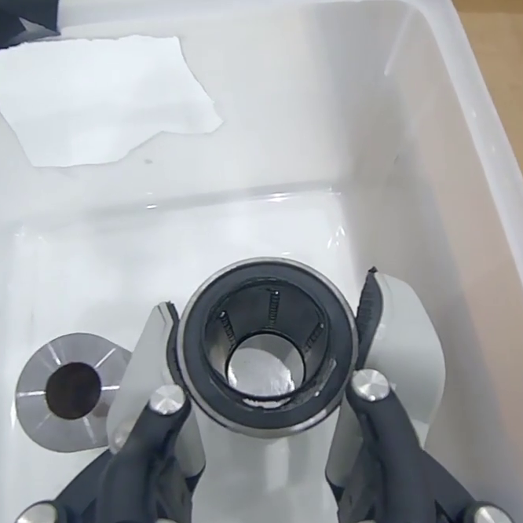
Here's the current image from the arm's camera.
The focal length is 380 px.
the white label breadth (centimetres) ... 7
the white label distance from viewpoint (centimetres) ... 13
